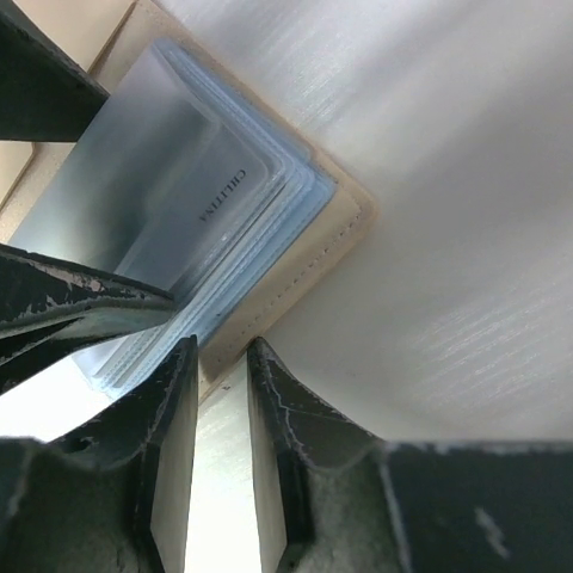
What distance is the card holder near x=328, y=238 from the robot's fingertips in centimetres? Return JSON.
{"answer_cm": 4.3}
